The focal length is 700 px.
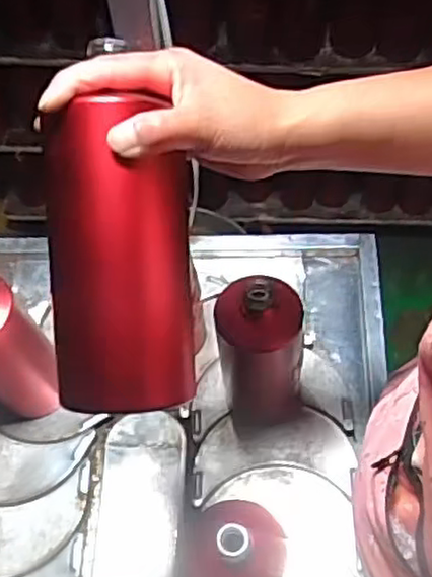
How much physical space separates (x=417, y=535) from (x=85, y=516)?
0.392 m

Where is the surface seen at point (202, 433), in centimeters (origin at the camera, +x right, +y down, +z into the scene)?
(-1.5, 16.1, 77.2)

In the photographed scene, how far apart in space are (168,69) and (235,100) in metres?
0.041

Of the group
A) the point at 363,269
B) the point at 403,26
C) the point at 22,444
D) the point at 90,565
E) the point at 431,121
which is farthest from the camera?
the point at 403,26

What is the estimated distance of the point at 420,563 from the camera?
0.462 meters

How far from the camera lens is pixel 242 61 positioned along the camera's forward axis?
1.347m

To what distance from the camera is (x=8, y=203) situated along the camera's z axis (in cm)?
179.3

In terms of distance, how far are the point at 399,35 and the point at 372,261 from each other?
61.2 cm

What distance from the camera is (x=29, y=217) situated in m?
1.801

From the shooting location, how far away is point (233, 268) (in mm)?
903

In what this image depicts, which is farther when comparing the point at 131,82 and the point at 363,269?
the point at 363,269

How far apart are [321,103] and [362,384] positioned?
43.3 cm

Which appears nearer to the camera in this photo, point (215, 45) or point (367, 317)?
point (367, 317)

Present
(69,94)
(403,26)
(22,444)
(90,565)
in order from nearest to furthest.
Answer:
1. (69,94)
2. (90,565)
3. (22,444)
4. (403,26)

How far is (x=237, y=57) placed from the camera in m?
1.363

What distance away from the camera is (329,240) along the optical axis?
0.898 meters

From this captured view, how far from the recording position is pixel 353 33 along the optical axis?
129.2 cm

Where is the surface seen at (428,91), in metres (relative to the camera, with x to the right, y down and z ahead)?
(0.134, -0.124, 0.446)

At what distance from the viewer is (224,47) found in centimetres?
136.7

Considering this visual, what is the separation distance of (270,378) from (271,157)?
0.397m

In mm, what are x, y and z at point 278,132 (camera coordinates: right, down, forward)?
(38, -92, 425)

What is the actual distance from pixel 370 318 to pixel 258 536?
29.0 cm
